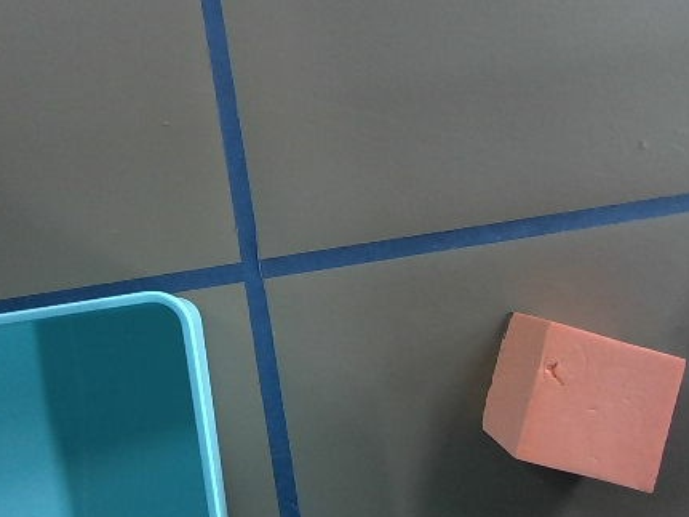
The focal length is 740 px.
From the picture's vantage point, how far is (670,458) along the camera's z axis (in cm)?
39.1

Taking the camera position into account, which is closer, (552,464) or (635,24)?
(552,464)

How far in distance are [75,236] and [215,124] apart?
8.8 centimetres

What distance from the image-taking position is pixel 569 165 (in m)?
0.383

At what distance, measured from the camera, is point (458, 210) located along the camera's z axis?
0.379 metres

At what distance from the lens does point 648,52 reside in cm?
38.5

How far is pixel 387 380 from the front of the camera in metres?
0.377

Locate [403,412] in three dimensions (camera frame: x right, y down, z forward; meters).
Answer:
(0.030, 0.077, 0.378)

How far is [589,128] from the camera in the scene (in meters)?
0.383

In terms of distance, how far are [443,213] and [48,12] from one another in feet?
0.723

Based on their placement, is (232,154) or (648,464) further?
(232,154)

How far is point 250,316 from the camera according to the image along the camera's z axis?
37.1cm

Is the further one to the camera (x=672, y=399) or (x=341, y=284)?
(x=341, y=284)

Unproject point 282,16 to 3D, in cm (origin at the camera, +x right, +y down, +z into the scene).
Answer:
(-3.1, -12.1, 36.8)

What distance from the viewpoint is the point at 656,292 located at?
1.274 feet

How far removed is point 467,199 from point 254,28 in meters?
0.137

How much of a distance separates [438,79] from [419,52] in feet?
0.055

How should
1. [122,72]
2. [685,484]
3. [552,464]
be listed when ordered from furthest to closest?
[685,484], [122,72], [552,464]

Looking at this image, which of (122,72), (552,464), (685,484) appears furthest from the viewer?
(685,484)

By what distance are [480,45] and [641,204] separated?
0.116m

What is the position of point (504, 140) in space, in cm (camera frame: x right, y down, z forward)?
(8.1, -6.0, 38.0)

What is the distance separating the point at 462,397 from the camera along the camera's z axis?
1.250 feet

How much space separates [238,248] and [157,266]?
41 millimetres
